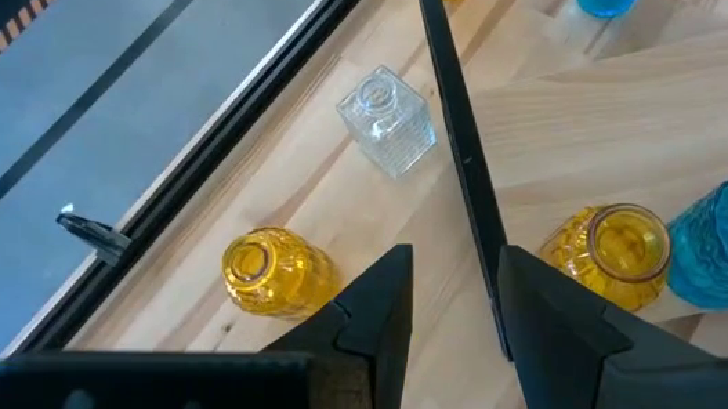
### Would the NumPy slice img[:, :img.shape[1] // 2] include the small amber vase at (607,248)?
no

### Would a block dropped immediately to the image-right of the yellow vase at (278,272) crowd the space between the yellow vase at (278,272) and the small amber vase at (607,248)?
yes

